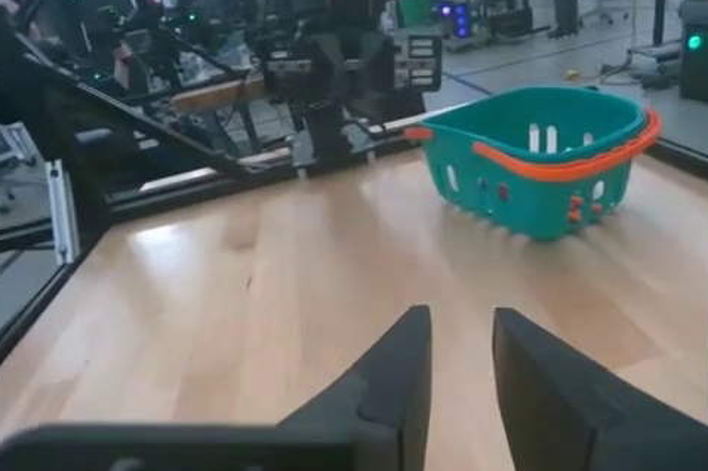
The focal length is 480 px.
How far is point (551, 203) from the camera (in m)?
0.413
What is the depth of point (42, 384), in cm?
39.2
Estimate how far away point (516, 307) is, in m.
0.376
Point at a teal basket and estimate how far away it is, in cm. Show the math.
Location: (498, 169)
Edges: (440, 194), (659, 125)
Size in the image = √((659 − 440)² + (194 − 125)²) = 230 px
Physical size ≈ 22.1 cm
Distance from the camera = focal length × physical size ÷ size in the image = 480 × 22.1 ÷ 230 = 46.1 cm
